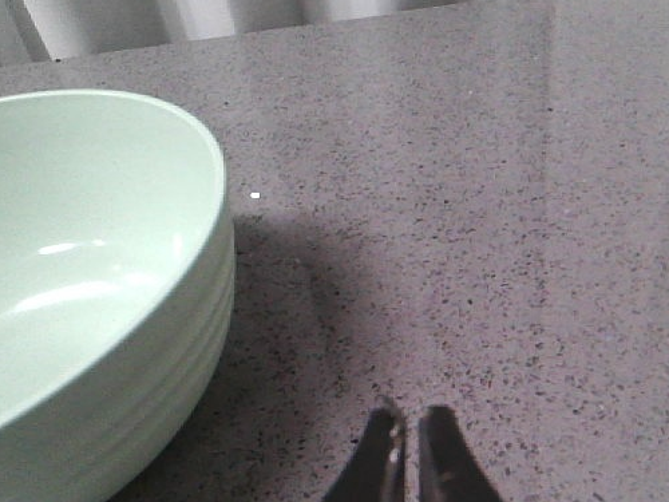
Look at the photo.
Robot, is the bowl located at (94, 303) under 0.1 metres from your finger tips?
no

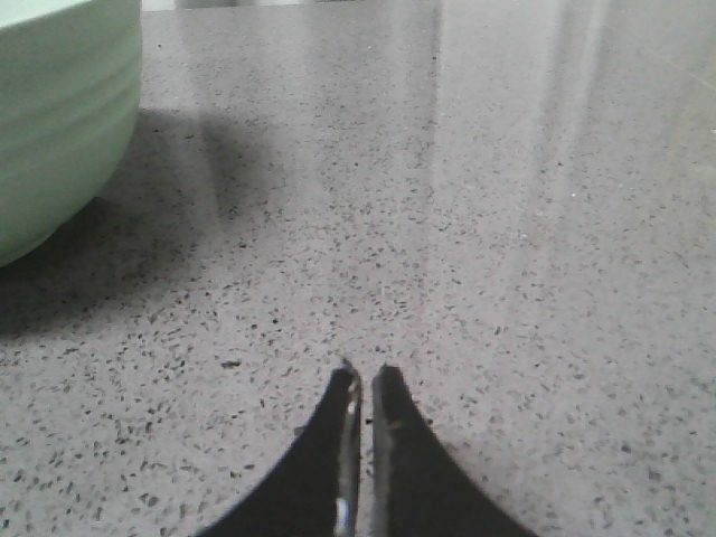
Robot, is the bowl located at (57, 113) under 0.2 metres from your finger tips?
yes

